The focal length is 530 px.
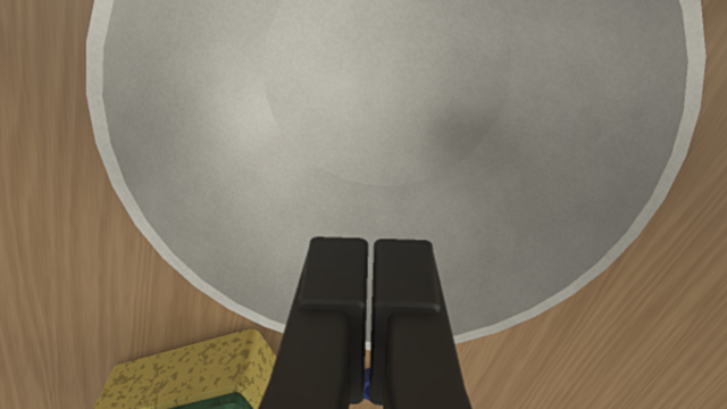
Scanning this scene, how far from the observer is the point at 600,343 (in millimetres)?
201

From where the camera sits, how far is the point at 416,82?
141mm

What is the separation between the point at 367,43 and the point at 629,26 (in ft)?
0.20

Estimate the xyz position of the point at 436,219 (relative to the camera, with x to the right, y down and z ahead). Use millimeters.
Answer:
(21, 4, 155)

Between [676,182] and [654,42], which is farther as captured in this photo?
[676,182]

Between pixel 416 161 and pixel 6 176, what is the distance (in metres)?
0.12

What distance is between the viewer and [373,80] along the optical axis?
0.462 feet

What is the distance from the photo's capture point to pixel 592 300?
0.19 meters

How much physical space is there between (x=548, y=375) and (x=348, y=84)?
144 mm

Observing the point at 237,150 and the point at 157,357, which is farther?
the point at 157,357

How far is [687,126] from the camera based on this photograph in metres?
0.10

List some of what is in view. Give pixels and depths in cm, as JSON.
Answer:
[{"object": "bowl", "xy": [394, 138], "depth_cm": 15.0}]

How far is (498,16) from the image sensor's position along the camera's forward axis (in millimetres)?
131

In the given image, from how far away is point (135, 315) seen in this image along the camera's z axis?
0.20m

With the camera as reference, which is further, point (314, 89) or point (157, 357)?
point (157, 357)

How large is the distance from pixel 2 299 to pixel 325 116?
0.14 meters

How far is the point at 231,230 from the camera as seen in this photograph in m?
0.14

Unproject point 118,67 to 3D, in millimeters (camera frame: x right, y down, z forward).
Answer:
(-48, -27, 105)
